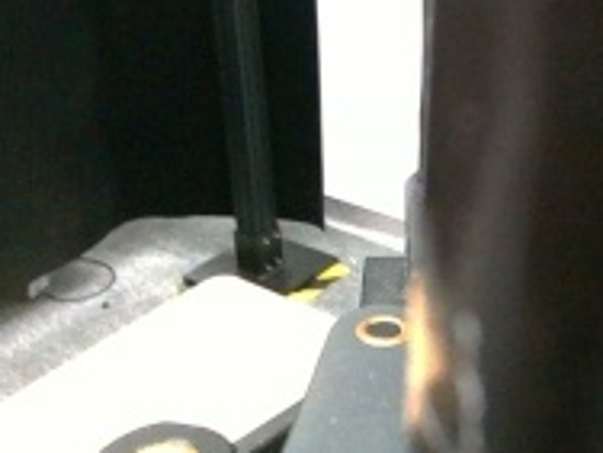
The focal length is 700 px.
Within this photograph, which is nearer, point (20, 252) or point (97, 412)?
point (97, 412)

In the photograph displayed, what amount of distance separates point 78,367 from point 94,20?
114.6 centimetres

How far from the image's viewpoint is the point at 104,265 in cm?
207.0

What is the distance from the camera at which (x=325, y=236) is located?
2115mm

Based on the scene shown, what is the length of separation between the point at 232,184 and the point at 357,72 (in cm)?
44.5

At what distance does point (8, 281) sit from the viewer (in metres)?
1.740

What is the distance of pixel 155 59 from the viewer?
1762 millimetres

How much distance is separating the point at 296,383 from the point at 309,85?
117.5 centimetres

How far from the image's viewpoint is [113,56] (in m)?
1.699

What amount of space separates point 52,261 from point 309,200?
2.095 feet

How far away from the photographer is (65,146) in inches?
67.35

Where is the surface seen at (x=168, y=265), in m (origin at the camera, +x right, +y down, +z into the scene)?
(-0.358, 0.103, 2.039)

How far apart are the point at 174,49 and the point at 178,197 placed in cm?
40.4

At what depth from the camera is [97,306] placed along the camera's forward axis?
189.8 cm

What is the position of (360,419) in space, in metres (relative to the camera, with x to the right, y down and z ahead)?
(0.006, 0.017, 0.063)

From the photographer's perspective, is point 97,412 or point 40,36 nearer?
point 97,412

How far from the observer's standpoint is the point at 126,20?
1.680 m

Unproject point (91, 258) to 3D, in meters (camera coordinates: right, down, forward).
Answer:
(-0.581, 0.086, 2.107)

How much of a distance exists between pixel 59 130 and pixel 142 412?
3.915 ft

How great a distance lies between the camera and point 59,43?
1.597 metres
